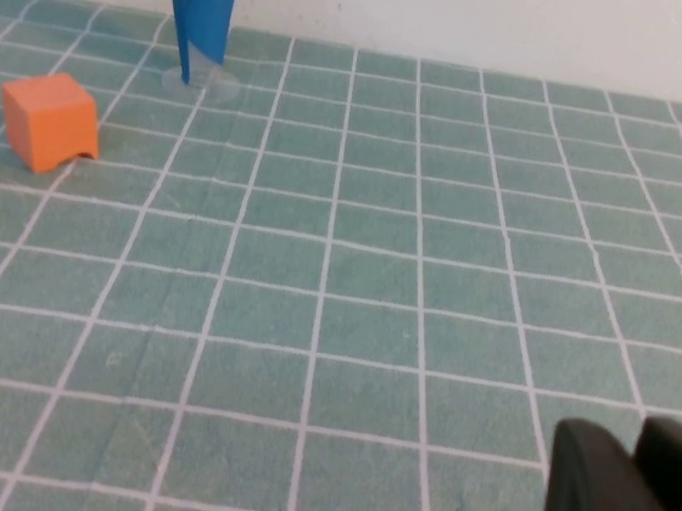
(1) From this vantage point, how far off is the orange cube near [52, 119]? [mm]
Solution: It's 326 millimeters away.
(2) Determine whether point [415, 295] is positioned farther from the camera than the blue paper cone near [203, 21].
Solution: no
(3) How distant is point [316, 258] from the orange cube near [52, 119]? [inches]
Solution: I'd say 5.2 inches.
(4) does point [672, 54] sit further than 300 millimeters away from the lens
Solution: yes
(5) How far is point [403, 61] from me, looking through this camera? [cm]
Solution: Depth: 47.8 centimeters.
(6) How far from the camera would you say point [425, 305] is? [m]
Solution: Depth: 0.309 meters.
